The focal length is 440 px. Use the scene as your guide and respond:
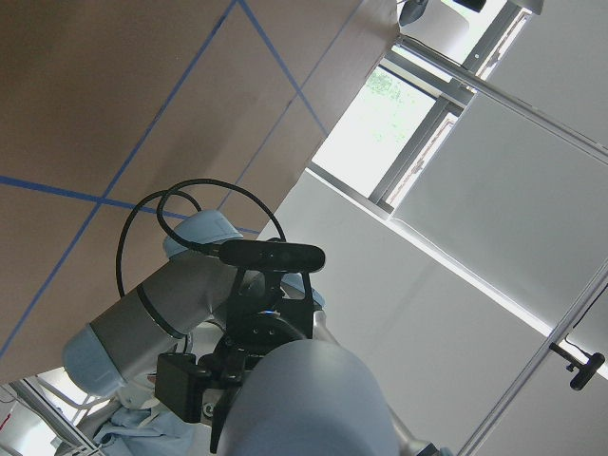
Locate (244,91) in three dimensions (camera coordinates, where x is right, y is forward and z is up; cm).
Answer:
(-12.0, 89.3, 28.0)

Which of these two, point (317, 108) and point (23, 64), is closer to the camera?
point (23, 64)

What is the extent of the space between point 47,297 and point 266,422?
0.69m

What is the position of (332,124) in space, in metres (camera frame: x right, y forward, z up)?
(0.094, 1.438, 0.342)

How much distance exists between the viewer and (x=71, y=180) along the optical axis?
0.65m

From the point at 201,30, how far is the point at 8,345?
0.62m

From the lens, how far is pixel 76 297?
84.0cm

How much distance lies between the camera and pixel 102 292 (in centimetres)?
90.4

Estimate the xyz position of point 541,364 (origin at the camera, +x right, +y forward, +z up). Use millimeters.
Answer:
(690, 1276, -390)

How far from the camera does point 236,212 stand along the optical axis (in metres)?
1.22

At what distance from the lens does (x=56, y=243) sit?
2.310 ft

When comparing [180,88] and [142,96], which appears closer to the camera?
[142,96]

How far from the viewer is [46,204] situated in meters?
0.64

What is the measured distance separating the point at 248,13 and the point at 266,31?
0.258 ft

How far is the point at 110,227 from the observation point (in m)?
0.80

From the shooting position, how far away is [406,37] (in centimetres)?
143.3

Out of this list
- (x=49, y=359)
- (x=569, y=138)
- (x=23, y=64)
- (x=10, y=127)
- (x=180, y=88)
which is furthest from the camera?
(x=569, y=138)

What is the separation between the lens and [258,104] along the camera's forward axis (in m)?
0.97

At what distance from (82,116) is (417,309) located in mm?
2146

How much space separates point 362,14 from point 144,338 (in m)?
0.97

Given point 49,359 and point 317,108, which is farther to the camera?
point 317,108

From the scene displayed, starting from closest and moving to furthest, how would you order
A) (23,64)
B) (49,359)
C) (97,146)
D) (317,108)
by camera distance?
(23,64)
(97,146)
(49,359)
(317,108)

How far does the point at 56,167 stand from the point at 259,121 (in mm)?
503
